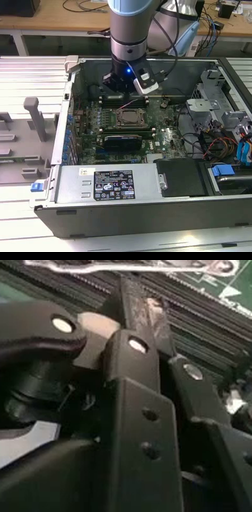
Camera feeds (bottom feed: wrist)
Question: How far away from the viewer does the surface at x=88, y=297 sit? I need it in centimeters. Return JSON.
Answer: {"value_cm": 21.4}

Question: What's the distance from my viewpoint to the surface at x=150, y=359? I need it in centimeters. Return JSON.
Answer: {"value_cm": 11.9}

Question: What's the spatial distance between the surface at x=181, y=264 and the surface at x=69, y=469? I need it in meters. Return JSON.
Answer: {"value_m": 0.136}

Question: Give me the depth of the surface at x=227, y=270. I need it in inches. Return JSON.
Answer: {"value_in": 7.9}

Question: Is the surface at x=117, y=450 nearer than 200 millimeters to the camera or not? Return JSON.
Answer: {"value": true}

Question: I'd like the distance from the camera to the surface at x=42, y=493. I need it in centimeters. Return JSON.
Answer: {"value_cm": 7.5}

